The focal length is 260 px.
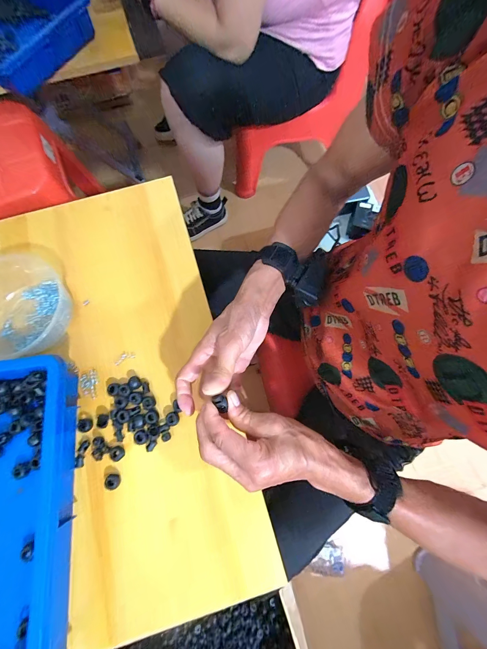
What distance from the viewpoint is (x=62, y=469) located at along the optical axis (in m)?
0.311

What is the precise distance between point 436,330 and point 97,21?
0.707 meters

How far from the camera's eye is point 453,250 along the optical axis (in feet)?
0.523

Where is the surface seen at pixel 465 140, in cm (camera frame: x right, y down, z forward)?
(12.5, -10.4, 14.7)

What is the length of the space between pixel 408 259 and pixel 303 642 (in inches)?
26.65

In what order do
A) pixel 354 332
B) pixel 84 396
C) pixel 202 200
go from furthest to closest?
1. pixel 202 200
2. pixel 84 396
3. pixel 354 332

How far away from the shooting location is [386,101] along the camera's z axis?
207 mm

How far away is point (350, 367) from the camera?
12.66 inches

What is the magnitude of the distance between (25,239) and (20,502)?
355mm

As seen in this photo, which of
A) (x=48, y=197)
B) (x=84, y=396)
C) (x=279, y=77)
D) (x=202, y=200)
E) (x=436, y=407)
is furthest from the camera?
(x=202, y=200)

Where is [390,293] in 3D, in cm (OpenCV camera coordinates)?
(12.1, -2.5, 21.6)

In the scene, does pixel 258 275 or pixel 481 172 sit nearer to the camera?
pixel 481 172

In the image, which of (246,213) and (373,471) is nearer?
(373,471)

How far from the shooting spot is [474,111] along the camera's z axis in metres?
0.143

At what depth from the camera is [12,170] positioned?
0.455 meters

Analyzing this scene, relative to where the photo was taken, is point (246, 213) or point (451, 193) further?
point (246, 213)

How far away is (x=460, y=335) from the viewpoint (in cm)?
16.8

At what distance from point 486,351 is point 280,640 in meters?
0.750

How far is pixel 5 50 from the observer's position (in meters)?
0.483

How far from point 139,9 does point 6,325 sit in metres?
0.573

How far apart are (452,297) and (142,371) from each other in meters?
0.334

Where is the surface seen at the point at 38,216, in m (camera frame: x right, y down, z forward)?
(-0.317, -0.168, 0.405)

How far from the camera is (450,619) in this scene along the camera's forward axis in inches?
24.14
